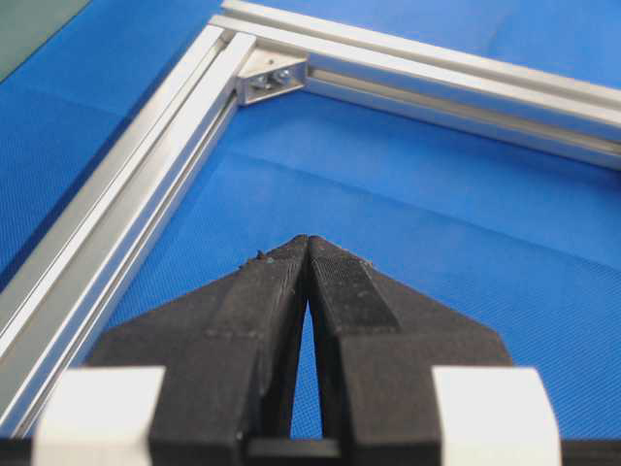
Give the 3D distance separating pixel (81, 265) and pixel (615, 146). No need to be exact. Tell me briefly.
Close to 27 centimetres.

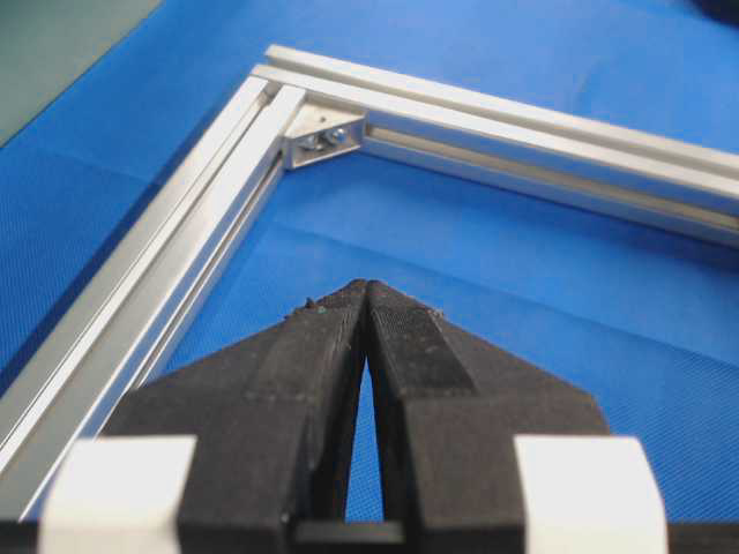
Give the 3D distance separating pixel (723, 453) and pixel (258, 506). No need to be exact. Tell me briefly.
Close to 24 centimetres.

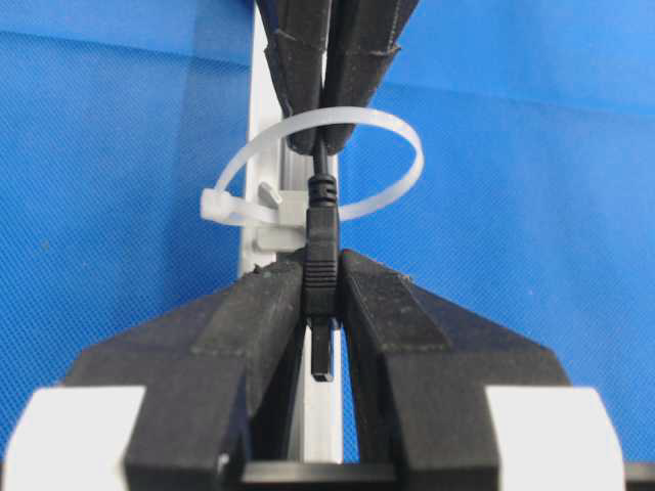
Give the 3D distance separating pixel (319, 332) and pixel (204, 430). No need to be exact. Tell me briefly.
Close to 8 centimetres.

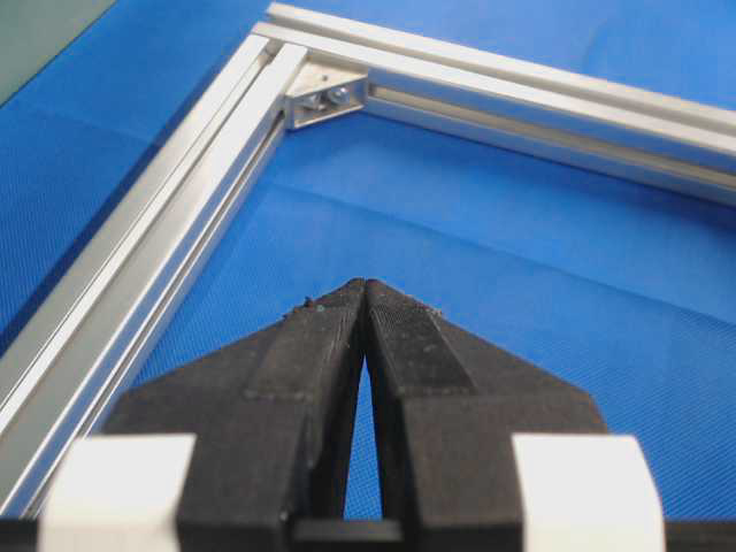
Give the 3D distance separating pixel (263, 44) and pixel (331, 41). No need to be exact. Tell me briefly.
Close to 3 centimetres.

